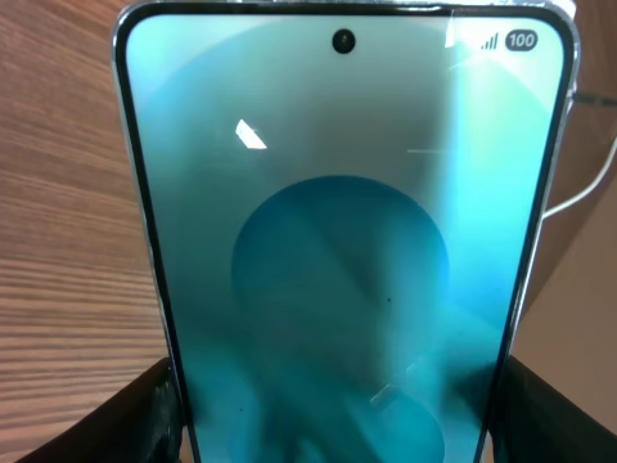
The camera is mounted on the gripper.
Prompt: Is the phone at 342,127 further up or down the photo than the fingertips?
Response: up

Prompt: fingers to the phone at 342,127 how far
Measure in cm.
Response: approx. 5.8 centimeters

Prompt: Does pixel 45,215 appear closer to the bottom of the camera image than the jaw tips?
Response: no

